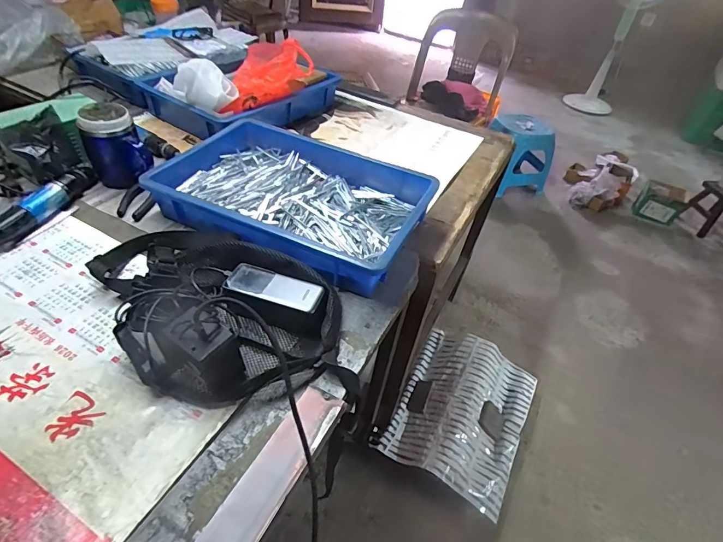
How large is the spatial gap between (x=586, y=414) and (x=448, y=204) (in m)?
0.82

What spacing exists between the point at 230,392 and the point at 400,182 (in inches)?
18.18

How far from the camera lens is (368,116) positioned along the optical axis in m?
1.06

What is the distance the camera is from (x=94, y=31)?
114.2 centimetres

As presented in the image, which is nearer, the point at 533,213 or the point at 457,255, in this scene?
the point at 457,255

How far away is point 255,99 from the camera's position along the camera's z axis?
0.85m

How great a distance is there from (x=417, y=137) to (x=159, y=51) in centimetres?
67.9

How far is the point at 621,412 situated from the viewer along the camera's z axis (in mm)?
1185

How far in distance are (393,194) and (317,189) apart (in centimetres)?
14.3

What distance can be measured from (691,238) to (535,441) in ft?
4.54

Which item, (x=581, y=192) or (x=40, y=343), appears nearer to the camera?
(x=40, y=343)

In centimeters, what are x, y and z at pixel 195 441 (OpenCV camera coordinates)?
(-17.6, 18.1, 42.7)

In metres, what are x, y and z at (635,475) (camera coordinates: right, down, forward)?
(0.730, 0.545, 1.075)

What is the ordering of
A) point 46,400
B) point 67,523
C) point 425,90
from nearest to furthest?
point 67,523, point 46,400, point 425,90

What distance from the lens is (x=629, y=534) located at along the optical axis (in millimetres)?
976

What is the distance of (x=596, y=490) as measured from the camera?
3.409ft

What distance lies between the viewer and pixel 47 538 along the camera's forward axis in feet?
1.16

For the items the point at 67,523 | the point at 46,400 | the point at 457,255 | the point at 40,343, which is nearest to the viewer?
the point at 67,523

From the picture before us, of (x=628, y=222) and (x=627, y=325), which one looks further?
(x=628, y=222)

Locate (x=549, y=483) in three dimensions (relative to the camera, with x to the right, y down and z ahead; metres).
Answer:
(0.482, 0.544, 1.034)

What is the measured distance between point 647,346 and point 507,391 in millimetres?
580

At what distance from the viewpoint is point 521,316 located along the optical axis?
144.1 centimetres

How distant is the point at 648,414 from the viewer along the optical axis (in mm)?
1190
